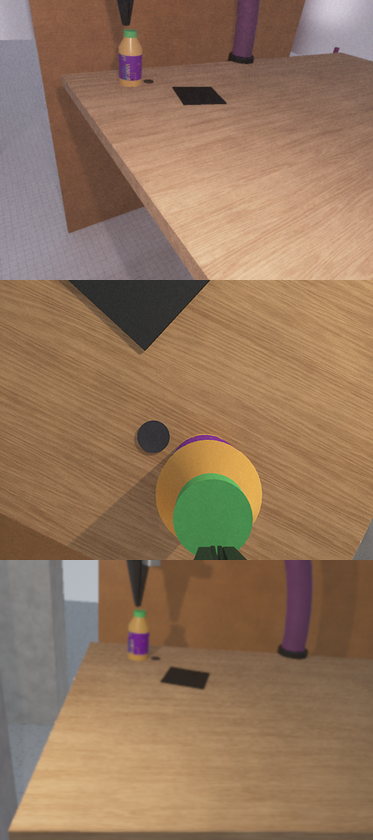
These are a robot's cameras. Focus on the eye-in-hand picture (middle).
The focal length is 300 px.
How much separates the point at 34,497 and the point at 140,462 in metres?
0.087

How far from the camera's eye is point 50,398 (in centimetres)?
23.7

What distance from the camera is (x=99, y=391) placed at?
0.774 ft

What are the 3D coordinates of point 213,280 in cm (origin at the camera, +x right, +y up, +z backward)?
(2.1, 10.9, -23.3)

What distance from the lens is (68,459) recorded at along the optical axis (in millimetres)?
237

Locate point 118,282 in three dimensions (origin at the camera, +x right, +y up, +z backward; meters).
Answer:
(-0.052, 0.106, -0.233)

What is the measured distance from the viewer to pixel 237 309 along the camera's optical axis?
23.3 cm

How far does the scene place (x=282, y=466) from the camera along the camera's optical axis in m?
0.231

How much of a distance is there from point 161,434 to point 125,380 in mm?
51

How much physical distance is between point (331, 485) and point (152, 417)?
0.150 meters

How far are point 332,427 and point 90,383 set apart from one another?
193 mm

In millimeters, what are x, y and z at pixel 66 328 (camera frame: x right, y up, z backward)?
(-94, 72, -237)

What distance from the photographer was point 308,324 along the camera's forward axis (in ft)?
0.757

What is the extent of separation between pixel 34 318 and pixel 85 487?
13.8 cm

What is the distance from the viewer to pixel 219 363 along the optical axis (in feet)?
0.764

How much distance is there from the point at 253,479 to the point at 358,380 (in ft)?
0.484

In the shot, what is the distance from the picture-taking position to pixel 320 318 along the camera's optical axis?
0.230 meters

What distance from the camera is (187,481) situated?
0.420ft
